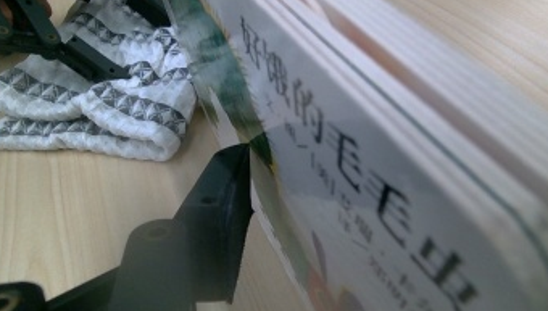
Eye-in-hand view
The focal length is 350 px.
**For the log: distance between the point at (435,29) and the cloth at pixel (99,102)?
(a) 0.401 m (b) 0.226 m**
b

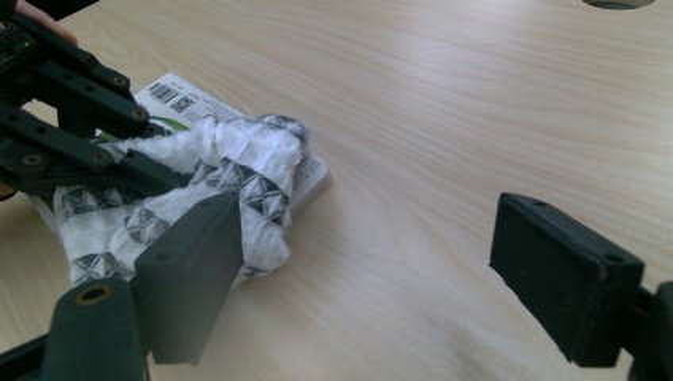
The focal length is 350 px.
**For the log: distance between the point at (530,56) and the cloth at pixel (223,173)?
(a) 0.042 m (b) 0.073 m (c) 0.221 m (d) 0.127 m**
c

